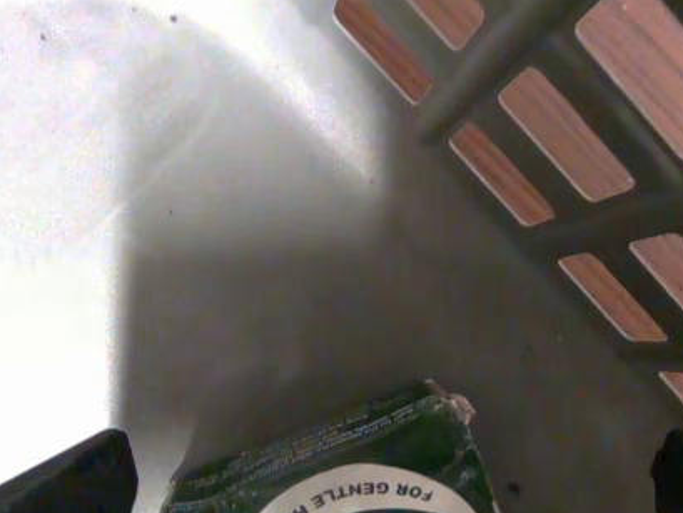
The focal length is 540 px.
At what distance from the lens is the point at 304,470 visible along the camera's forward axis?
0.10m

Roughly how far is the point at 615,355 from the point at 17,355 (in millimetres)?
131

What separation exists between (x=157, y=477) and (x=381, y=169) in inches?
3.29

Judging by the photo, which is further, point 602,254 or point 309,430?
point 309,430

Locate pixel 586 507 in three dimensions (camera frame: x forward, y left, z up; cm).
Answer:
(12.4, -5.9, -6.0)

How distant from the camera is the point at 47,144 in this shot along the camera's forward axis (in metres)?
0.12

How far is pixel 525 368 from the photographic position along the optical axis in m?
0.12

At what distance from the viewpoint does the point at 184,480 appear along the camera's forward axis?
0.385 ft

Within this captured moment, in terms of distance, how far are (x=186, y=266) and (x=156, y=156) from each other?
0.03 metres

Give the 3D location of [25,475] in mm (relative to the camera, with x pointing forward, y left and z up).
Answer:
(80, 45, -31)

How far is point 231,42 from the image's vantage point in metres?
0.13

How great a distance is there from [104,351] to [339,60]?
81 mm

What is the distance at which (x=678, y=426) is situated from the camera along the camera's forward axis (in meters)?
0.12

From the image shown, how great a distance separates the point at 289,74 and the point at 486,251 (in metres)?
0.06

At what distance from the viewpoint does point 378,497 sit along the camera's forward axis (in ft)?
0.33

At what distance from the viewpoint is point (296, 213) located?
0.412 feet

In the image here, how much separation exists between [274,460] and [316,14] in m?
0.10

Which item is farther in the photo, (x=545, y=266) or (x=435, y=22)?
(x=545, y=266)

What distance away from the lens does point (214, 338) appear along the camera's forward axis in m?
0.12

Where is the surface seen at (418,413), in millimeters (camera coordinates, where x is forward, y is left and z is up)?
(109, -16, -32)

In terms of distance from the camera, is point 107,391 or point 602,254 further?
point 107,391
